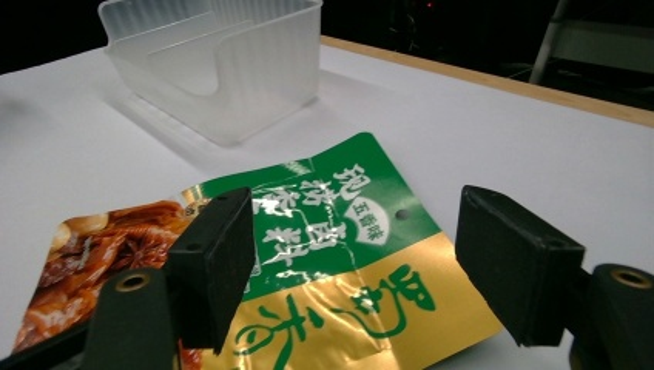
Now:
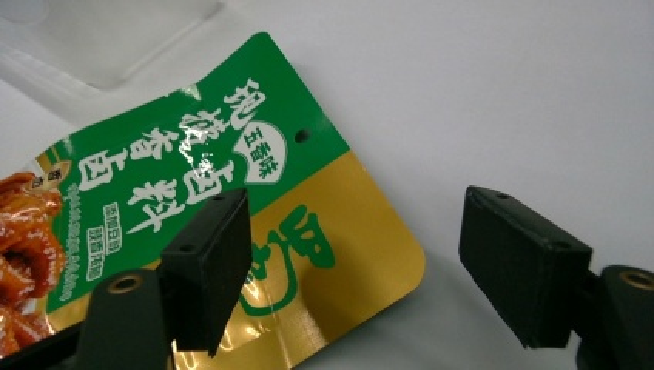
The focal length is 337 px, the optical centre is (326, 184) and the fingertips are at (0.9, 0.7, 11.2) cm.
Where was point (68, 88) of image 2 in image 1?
[191, 140]
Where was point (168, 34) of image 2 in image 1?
[278, 113]
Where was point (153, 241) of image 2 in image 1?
[286, 272]
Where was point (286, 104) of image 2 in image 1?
[386, 188]
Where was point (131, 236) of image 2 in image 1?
[267, 266]
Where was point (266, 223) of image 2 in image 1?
[377, 273]
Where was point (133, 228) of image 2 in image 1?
[268, 260]
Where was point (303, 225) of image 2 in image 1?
[408, 279]
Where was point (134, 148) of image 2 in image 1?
[266, 199]
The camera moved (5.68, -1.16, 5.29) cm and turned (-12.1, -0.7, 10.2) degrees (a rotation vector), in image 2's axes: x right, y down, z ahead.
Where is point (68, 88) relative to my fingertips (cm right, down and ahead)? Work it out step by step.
In image 1: (191, 140)
Lens distortion: small
Corrected for the turn = (191, 140) rotated by (12.1, 0.7, -10.2) degrees = (178, 91)
Disparity in x = 178 − 68 = 110 px
Pixels from centre = 178 − 326 = -148 px
Depth = (focal length × move right − pixels from centre × move ahead) ÷ disparity = (337 × 5.68 − (-148) × 5.29) ÷ 110 = (1914.16 − (-782.92)) ÷ 110 = 2697.08 ÷ 110 = 24.5 cm
Right of the camera ≈ -19.0 cm
Down from the camera ≈ -7.1 cm
Offset = (right, down, depth) − fingertips = (-19.0, -7.1, 24.5) − (0.9, 0.7, 11.2) = (-19.9, -7.8, 13.3) cm
Would closing now pinch that exact spot? no
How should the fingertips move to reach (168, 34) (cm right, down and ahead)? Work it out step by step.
In image 1: (278, 113)
Lens distortion: small
Corrected for the turn = (278, 113) rotated by (12.1, 0.7, -10.2) degrees = (260, 45)
Disparity in x = 260 − 168 = 92 px
Pixels from centre = 260 − 326 = -66 px
Depth = (focal length × move right − pixels from centre × move ahead) ÷ disparity = (337 × 5.68 − (-66) × 5.29) ÷ 92 = (1914.16 − (-349.14)) ÷ 92 = 2263.3 ÷ 92 = 24.6 cm
Right of the camera ≈ -11.6 cm
Down from the camera ≈ -11.1 cm
Offset = (right, down, depth) − fingertips = (-11.6, -11.1, 24.6) − (0.9, 0.7, 11.2) = (-12.5, -11.8, 13.4) cm
Would closing now pinch that exact spot? no
